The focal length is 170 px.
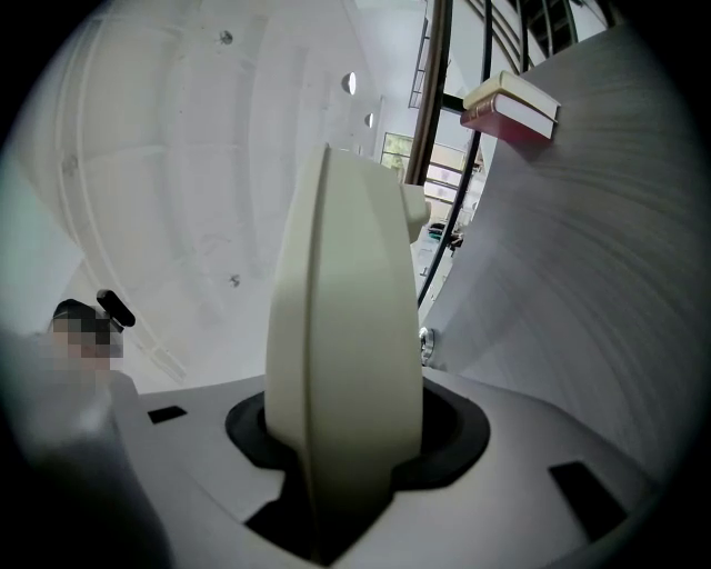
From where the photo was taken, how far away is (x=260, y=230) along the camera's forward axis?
3.480 metres

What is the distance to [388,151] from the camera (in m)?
6.457

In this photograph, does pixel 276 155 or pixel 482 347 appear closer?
pixel 482 347

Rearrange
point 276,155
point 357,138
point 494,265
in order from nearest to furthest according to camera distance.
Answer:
point 494,265
point 276,155
point 357,138

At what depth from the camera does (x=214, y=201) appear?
82.85 inches

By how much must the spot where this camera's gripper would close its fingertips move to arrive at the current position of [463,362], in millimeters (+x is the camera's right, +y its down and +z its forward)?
(334, 192, 330)

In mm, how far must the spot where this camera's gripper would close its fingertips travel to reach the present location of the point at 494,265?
501

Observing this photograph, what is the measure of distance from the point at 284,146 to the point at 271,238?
7.628ft

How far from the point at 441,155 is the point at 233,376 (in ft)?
33.341

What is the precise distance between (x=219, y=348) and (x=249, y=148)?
3.682 meters

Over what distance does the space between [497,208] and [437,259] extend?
38.8 centimetres

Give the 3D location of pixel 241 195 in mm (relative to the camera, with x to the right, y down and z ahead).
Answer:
(-2220, -1691, 2627)

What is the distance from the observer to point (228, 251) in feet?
8.810

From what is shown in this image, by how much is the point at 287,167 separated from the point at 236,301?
3.496 metres

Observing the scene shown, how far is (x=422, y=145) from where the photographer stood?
20.04 inches

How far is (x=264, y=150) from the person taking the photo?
8.911ft

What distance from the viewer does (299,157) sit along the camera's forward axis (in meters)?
3.820

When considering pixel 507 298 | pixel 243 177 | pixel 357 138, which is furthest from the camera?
pixel 357 138

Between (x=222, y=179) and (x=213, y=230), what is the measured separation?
2.894 ft

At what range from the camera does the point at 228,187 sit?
2272 mm

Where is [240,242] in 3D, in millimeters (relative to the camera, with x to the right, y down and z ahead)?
(-2380, -821, 2969)

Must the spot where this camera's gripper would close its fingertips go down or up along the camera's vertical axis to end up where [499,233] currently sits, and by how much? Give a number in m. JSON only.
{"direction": "up", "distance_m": 0.194}

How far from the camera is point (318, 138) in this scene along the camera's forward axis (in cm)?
413.0

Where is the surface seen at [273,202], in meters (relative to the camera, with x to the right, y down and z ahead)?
(-2.054, -1.976, 3.650)

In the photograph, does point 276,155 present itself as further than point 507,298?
Yes

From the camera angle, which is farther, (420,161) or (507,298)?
(420,161)

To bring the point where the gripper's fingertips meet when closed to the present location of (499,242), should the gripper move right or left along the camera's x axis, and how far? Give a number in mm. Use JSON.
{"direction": "right", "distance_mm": 407}
